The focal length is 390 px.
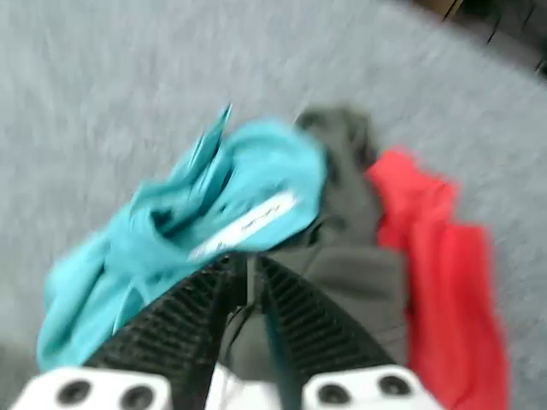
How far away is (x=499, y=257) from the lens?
0.27 m

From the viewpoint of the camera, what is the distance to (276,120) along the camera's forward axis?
0.29 meters

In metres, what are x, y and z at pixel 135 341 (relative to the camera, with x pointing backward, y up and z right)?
(-0.088, -0.032, -0.030)

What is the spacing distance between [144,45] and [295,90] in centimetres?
12.7

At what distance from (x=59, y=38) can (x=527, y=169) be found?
375 millimetres

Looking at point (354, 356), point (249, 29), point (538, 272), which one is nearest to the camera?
point (354, 356)

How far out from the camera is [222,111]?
0.984 ft

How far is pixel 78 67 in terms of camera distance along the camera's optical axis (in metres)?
0.31

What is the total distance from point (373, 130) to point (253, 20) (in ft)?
0.43

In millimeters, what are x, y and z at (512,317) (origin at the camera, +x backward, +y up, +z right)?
(-266, -80, 167)

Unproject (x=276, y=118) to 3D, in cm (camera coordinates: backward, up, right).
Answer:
(-29.5, 6.2, 0.6)

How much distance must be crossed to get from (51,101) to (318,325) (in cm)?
29.7

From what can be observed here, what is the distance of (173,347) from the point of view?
0.285 feet

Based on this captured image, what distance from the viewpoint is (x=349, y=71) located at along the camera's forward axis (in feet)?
0.99

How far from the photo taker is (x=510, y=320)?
0.873ft

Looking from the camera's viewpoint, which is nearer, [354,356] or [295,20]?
[354,356]

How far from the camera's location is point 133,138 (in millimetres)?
297

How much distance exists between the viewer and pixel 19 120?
0.989 feet

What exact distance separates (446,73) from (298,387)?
0.29 m

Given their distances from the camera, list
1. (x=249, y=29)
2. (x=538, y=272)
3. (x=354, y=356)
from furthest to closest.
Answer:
(x=249, y=29)
(x=538, y=272)
(x=354, y=356)

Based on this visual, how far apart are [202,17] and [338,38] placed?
0.360 feet

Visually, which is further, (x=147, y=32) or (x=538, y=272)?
(x=147, y=32)

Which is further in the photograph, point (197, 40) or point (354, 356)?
point (197, 40)
